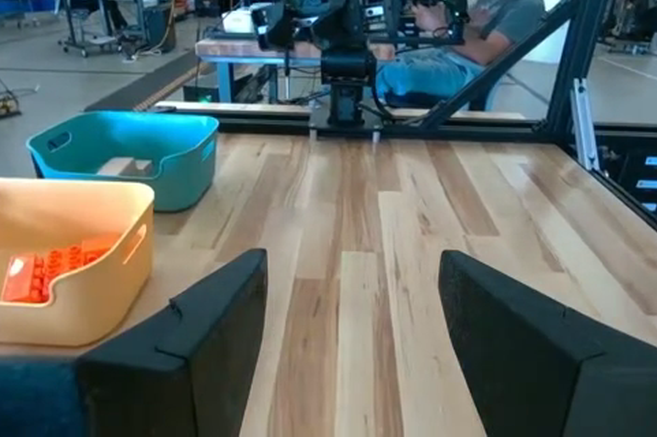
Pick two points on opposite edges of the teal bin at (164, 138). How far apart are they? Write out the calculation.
Physical size ~ 21.0 cm
Edges: (31, 154), (215, 166)
Size in the image = sqrt((215 - 31)**2 + (166 - 154)**2) = 184 px
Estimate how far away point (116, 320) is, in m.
0.353
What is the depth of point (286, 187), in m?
0.591
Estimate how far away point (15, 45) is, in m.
4.876
